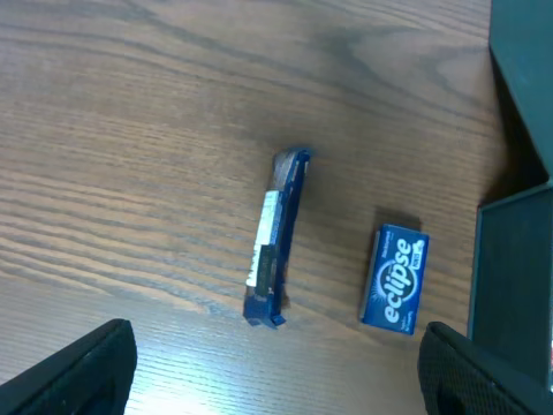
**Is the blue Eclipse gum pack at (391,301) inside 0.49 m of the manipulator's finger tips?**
yes

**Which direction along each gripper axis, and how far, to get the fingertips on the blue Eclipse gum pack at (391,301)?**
right by 0.086 m, down by 0.110 m, forward by 0.146 m

